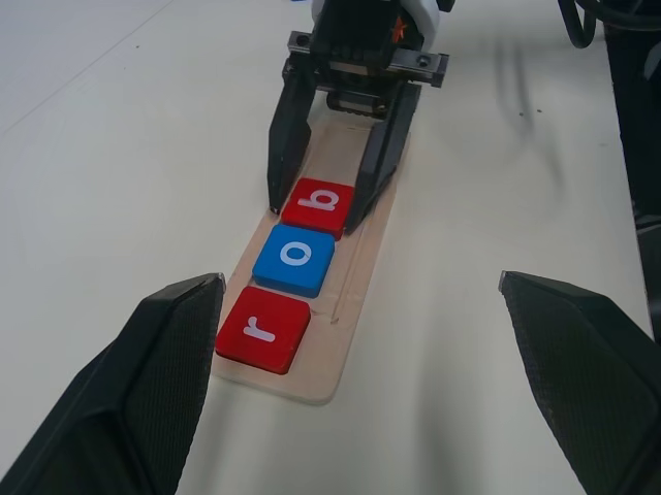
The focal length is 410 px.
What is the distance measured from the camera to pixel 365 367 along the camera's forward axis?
0.554 ft

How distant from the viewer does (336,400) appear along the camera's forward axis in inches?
6.35

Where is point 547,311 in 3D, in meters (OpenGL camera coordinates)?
(0.045, -0.013, -0.083)

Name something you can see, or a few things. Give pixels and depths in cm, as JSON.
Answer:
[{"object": "wooden tray", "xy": [341, 330], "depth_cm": 17.5}]

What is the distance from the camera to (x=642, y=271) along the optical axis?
190 mm

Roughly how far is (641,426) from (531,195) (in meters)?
0.183

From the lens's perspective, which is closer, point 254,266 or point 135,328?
point 135,328

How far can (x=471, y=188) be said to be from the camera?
0.734 feet

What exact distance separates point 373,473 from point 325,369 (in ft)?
0.137

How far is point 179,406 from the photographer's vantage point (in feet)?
0.242

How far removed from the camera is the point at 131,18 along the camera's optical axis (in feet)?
1.236

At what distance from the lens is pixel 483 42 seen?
310 millimetres

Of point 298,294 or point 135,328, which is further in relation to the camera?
point 298,294

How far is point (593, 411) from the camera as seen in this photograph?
0.069 metres

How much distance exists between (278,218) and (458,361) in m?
0.112

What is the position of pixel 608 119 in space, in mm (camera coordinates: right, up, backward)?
(178, 85, -255)

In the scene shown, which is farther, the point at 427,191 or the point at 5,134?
the point at 5,134

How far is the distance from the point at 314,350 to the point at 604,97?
259 millimetres
